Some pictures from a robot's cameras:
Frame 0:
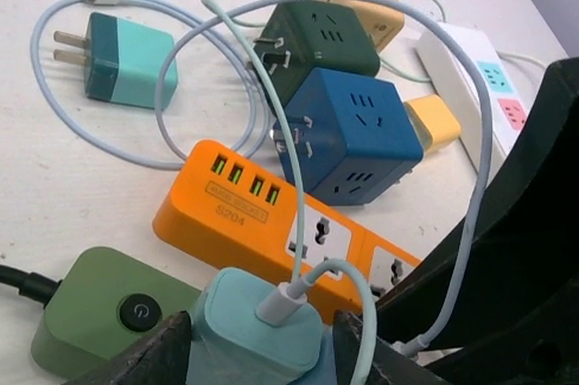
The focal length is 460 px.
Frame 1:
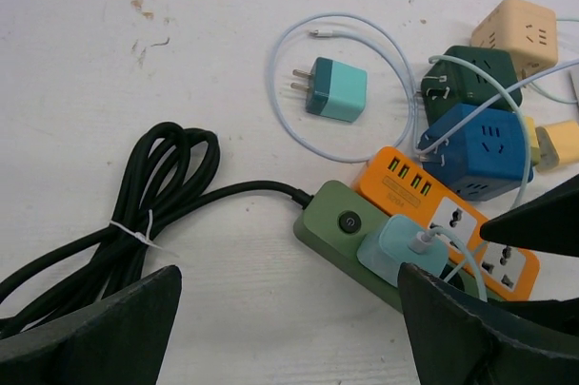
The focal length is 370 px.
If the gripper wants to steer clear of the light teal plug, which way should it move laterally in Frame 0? right
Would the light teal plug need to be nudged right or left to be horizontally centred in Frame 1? left
